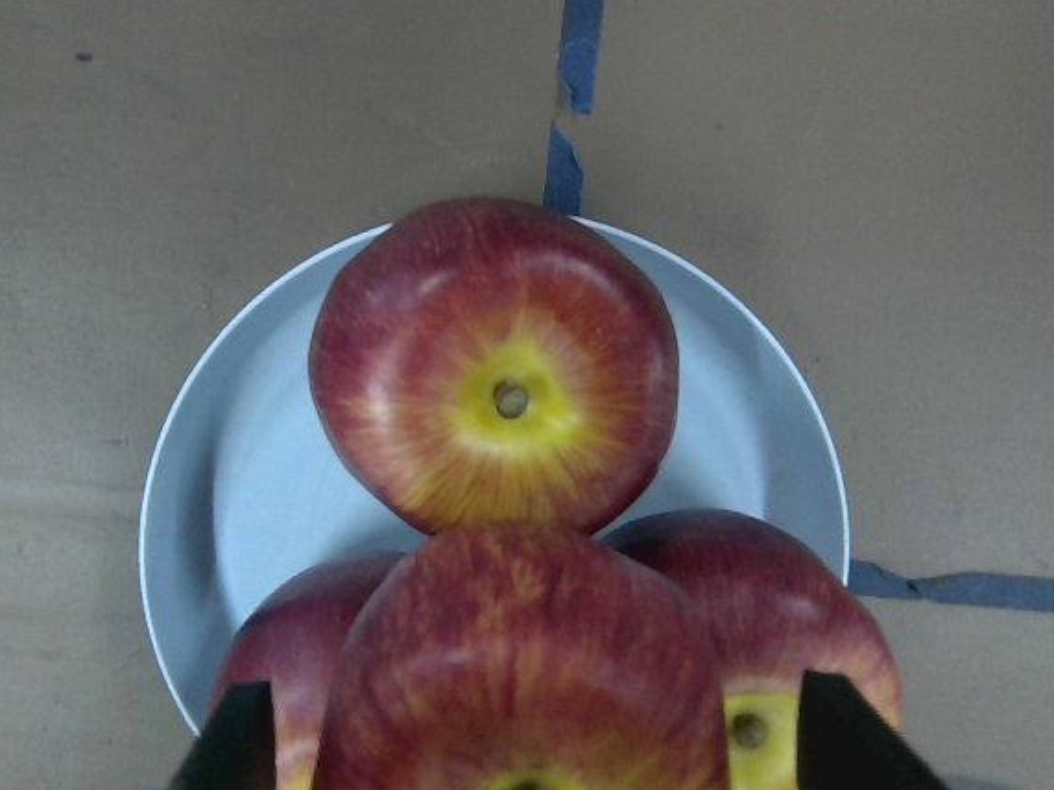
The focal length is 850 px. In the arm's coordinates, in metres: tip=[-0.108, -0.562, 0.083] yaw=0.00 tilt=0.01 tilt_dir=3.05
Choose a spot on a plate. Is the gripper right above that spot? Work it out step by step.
Plate: at (244, 501)
Spot straight below the gripper: (513, 568)
Error right in the image ≈ -0.073 m
Error up in the image ≈ 0.023 m
Image right, in the arm's axes = (cos(yaw), sin(yaw)) = (cos(0.00), sin(0.00)) = (1.000, 0.000)
Image up, in the arm's axes = (-sin(yaw), cos(yaw)) = (0.000, 1.000)
Move = error right * image right + error up * image up = -0.073 * (1.000, 0.000) + 0.023 * (0.000, 1.000) = (-0.073, 0.023) m
Goal = tip + move = (-0.108, -0.562) + (-0.073, 0.023) = (-0.181, -0.539) m
Distance to move = sqrt((-0.073)^2 + 0.023^2) = 0.077 m
Lined up (within 0.02 m)? 0.077 >= 0.02, so no
